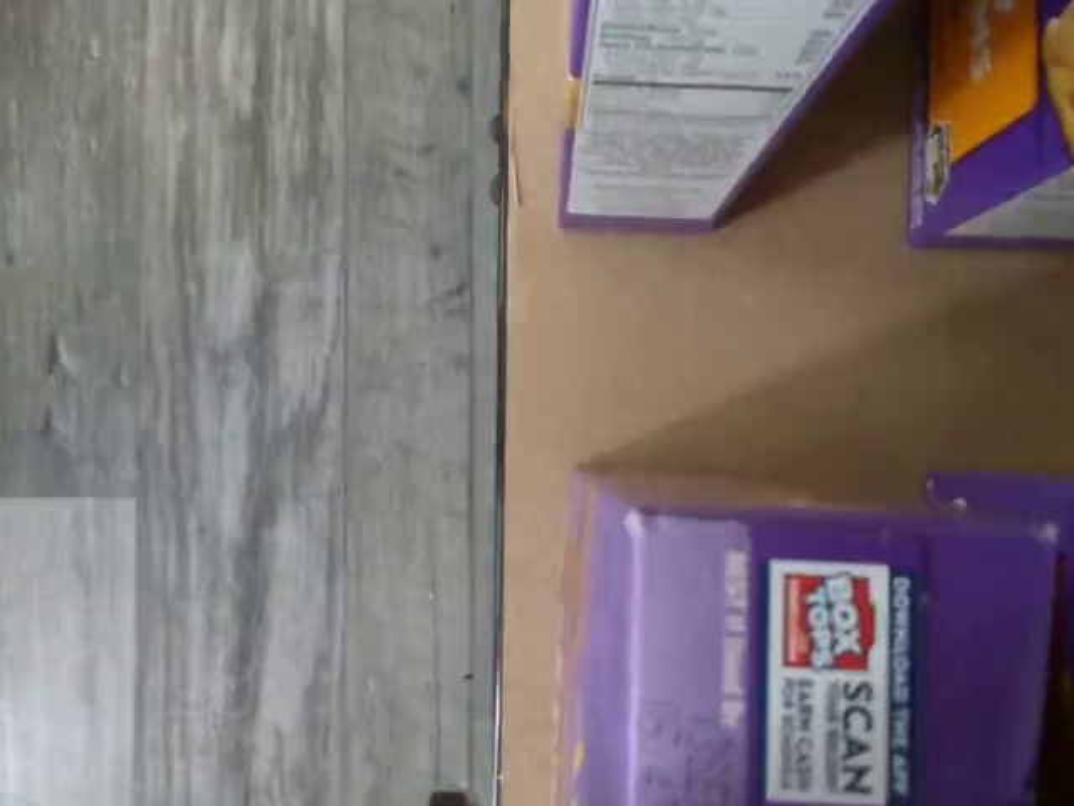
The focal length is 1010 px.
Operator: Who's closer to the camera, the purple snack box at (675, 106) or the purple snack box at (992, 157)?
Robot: purple snack box at (675, 106)
